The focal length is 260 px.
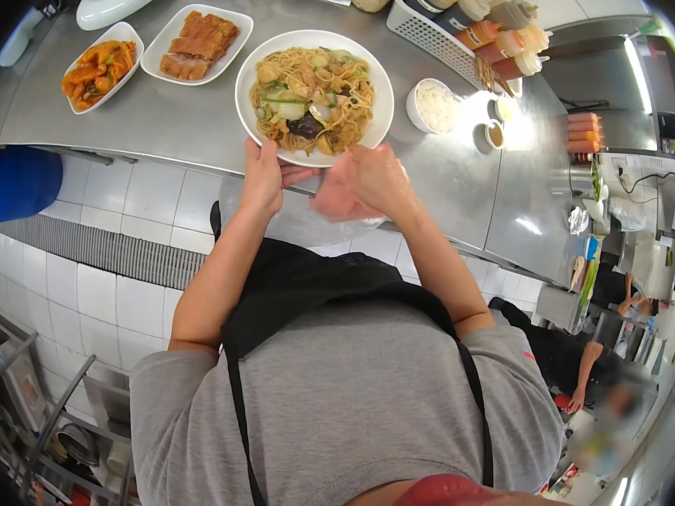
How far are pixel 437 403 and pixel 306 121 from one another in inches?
13.33

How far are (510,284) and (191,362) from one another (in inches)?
97.41

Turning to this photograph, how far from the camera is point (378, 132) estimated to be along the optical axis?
35.3 centimetres

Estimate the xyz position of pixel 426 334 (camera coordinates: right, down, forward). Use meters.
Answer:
(0.082, 0.074, 0.220)

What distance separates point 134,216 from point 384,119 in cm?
120.3

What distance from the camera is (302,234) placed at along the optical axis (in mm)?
823

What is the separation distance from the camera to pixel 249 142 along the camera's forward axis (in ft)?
1.02

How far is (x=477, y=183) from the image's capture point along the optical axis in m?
0.50

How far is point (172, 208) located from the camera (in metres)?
1.01

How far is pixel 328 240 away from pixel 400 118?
1.616 ft

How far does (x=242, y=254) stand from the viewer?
29.3cm

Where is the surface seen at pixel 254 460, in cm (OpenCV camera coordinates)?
(-5.2, 12.8, 11.6)

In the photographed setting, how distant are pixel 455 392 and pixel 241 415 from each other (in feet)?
0.51

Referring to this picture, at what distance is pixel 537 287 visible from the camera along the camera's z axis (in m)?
2.13

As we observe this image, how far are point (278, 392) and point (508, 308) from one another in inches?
84.89

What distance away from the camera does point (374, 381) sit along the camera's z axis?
17.9 centimetres

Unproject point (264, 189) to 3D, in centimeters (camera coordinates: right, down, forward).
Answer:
(-8.4, -7.3, 28.5)

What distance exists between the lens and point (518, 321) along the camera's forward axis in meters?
1.66
